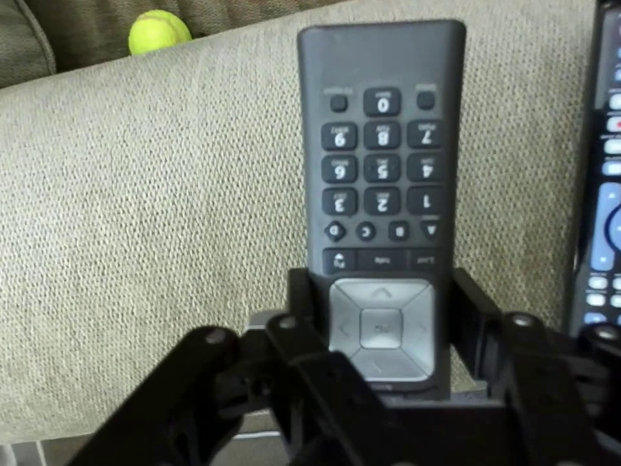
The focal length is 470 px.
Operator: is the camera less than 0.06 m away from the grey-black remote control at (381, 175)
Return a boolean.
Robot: False
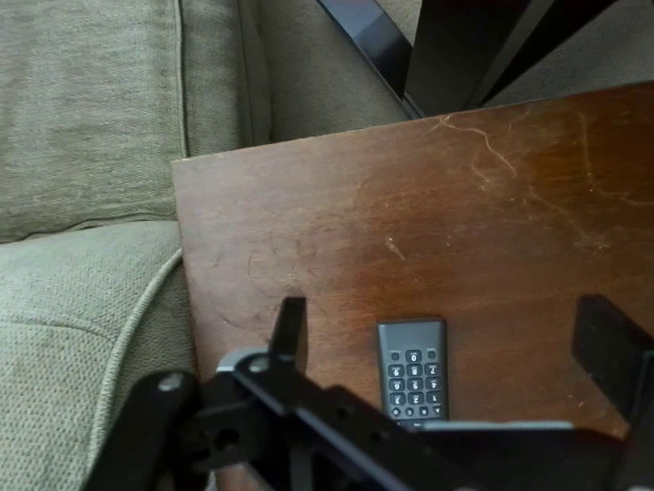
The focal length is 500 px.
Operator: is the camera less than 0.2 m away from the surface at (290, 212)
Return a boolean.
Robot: False
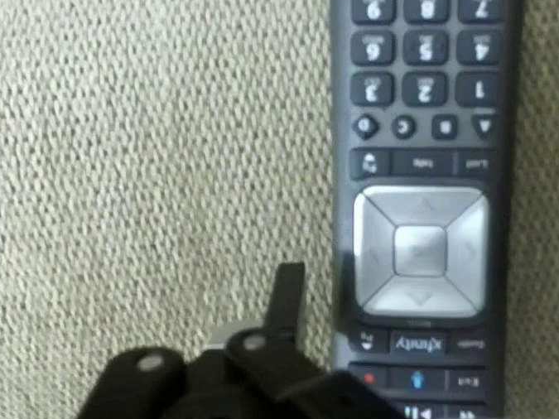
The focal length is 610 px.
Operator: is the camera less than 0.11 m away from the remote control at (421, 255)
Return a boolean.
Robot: False
